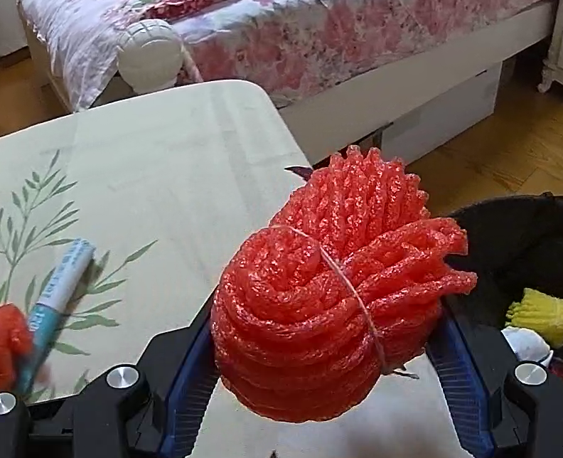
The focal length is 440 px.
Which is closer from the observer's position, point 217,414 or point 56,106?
point 217,414

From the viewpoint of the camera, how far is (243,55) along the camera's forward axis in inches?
25.31

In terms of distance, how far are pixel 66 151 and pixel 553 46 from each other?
1790 mm

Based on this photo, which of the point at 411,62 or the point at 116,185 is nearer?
the point at 116,185

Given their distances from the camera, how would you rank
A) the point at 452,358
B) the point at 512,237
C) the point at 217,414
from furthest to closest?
the point at 512,237 → the point at 217,414 → the point at 452,358

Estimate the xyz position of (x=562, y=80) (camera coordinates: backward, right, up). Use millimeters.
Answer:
(-1447, 1151, 594)

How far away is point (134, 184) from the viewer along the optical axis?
27.9 centimetres

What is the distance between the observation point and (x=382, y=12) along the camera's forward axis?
778mm

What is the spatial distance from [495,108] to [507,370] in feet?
5.48

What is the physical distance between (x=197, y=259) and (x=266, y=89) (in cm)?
54.6

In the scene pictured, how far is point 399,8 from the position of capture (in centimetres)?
80.1

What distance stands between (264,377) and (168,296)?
0.459 ft

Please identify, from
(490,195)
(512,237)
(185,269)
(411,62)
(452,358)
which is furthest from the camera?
(490,195)

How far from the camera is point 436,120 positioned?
48.06 inches

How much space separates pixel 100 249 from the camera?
23.8cm

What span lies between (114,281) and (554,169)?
139.6 cm

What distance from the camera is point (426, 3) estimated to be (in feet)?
2.76

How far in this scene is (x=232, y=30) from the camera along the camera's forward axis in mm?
606

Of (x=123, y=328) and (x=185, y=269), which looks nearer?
(x=123, y=328)

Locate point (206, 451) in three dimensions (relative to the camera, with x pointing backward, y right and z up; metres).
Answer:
(-0.158, -0.032, -0.090)

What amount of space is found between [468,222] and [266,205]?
17.9 cm

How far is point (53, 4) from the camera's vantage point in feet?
2.66

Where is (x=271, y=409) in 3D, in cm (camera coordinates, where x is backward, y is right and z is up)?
(-9.0, -0.3, -3.9)
